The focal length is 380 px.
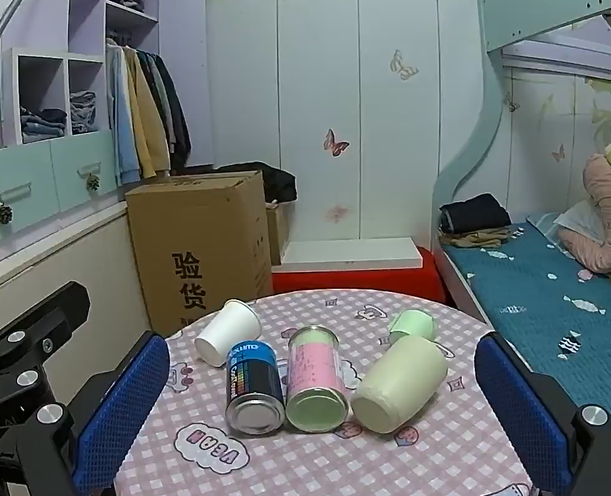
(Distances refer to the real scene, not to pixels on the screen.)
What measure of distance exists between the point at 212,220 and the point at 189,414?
0.867m

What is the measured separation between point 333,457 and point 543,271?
134.3cm

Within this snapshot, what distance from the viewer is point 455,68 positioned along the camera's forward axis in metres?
1.634

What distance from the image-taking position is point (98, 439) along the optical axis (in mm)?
68

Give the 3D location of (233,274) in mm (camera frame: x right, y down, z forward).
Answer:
(-247, 91, 1300)

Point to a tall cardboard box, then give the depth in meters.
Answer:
(202, 253), 1.281 meters

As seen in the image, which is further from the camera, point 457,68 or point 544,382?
point 457,68

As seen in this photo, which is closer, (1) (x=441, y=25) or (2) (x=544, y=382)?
(2) (x=544, y=382)

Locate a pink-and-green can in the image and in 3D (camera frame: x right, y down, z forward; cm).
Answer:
(317, 378), at (1.2, 14.1, 39.5)

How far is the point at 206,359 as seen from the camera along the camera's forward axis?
0.531m

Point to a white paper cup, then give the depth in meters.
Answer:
(228,332), 0.530 meters

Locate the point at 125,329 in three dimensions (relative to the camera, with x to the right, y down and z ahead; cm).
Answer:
(-65.4, 30.2, 126.5)

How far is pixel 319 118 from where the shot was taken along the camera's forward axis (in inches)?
70.27

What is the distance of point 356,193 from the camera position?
1.897 metres

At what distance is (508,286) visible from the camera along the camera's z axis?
125.4 cm

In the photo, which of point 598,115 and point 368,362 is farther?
point 598,115

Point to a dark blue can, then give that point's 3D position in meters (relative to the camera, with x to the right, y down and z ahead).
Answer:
(253,394), at (-0.055, 0.154, 0.380)

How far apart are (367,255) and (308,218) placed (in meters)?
0.400

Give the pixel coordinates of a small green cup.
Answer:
(414, 324)

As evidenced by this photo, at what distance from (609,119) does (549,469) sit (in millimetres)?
2388

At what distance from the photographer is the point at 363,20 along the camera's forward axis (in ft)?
5.248

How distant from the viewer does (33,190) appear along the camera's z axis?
0.910m
